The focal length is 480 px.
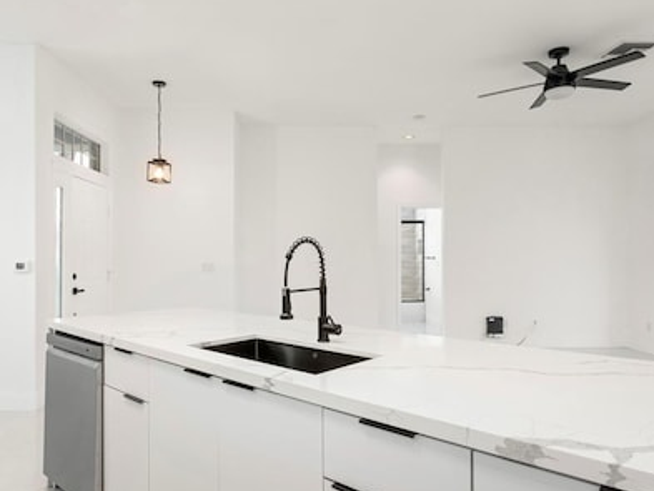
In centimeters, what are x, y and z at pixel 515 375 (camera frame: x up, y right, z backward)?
(-36, 51, -135)

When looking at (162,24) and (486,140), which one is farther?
(486,140)

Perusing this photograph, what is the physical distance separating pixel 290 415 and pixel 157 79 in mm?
4065

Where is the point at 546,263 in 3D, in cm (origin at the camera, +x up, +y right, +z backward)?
(-25, 286, -651)

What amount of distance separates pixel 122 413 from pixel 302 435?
3.18 feet

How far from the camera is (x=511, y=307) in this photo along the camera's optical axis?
6.49m

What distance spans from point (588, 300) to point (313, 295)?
3.60 metres

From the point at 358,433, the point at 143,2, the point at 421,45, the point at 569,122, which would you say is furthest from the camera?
the point at 569,122

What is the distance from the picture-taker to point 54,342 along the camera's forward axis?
2.24 metres

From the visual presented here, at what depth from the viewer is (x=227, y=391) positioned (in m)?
1.43

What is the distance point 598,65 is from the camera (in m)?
3.62

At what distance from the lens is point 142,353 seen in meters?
1.75

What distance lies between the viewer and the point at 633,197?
20.9ft

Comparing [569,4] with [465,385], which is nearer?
[465,385]

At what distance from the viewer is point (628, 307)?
6465mm

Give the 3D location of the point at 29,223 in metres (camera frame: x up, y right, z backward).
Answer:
(0.17, -2.33, -3.57)

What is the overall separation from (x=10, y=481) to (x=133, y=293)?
118 inches

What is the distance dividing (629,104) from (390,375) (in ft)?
18.4

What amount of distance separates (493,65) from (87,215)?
4.03m

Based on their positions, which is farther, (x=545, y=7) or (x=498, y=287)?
(x=498, y=287)

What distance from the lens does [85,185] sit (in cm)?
451

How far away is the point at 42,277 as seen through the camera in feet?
12.0

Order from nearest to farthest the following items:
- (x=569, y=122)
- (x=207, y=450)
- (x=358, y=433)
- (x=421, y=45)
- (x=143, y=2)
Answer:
(x=358, y=433), (x=207, y=450), (x=143, y=2), (x=421, y=45), (x=569, y=122)
